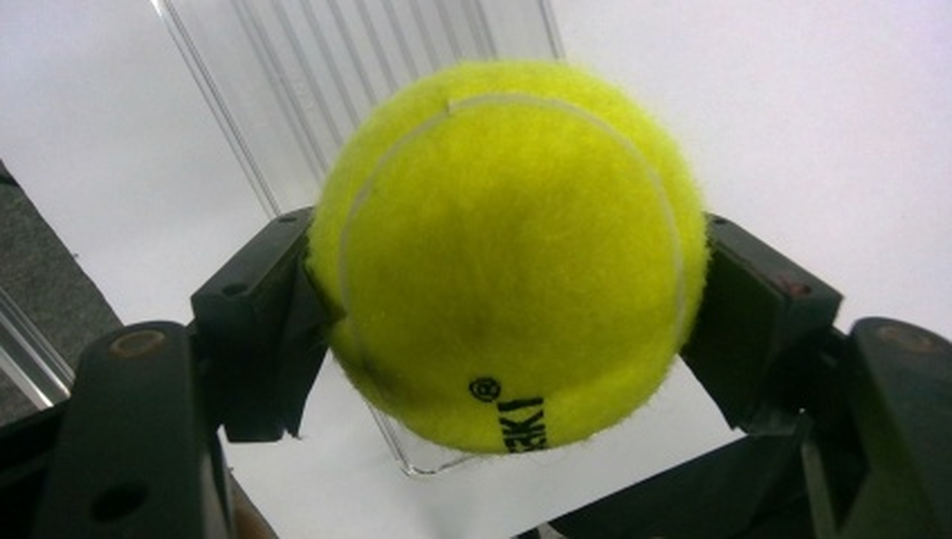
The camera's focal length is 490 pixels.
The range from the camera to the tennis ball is 0.07 m.
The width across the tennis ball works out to 0.06 m.
